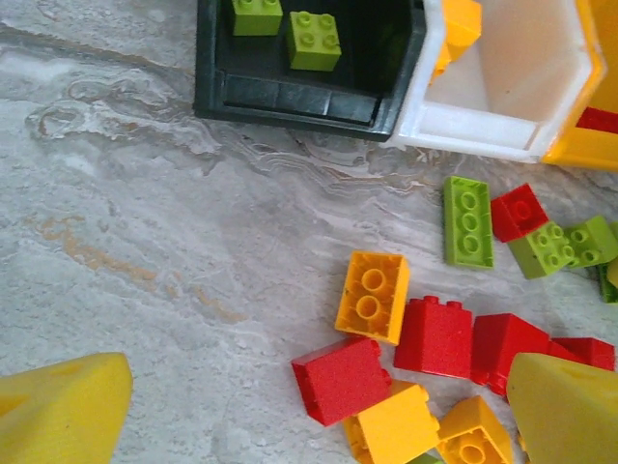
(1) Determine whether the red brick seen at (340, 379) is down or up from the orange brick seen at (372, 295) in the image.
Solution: Down.
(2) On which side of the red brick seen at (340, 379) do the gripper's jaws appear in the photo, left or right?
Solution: Left.
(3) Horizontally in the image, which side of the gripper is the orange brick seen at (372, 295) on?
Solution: Right.
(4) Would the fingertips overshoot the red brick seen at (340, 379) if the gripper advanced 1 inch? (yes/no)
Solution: No.
